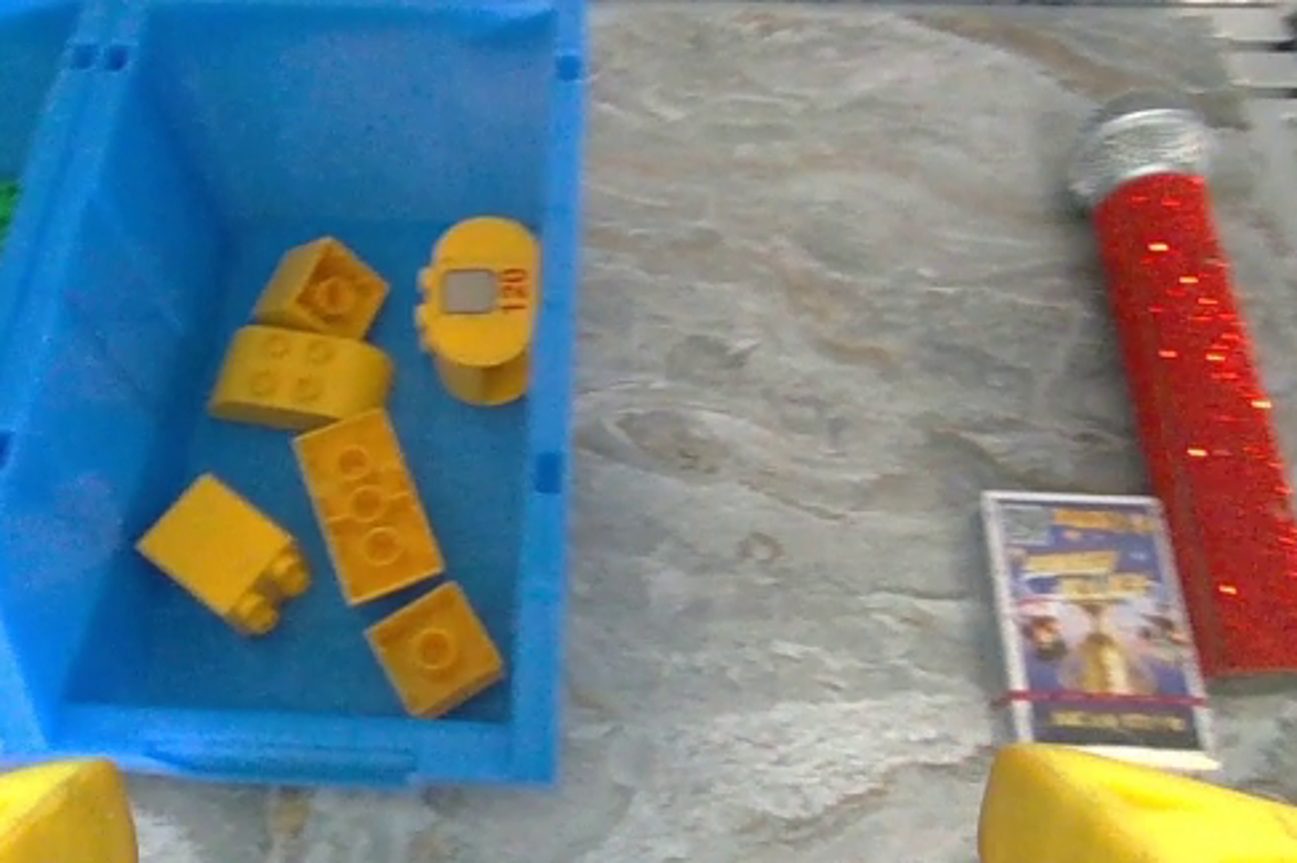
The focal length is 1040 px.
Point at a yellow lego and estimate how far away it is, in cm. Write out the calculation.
Position in the image: (342, 478)
Edge pixels: (321, 523), (416, 489)
Apparent size = √((416 − 321)² + (523 − 489)²) = 101 px
Real size ≈ 3.3 cm
Depth = focal length × real size / apparent size = 1040 × 3.3 / 101 = 34.0 cm
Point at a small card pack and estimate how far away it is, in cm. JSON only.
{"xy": [1093, 624], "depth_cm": 33.5}
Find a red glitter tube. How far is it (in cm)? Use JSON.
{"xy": [1199, 398], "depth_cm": 35.2}
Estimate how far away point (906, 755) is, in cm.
33.5
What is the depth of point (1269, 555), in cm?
32.6
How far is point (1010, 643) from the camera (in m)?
0.333
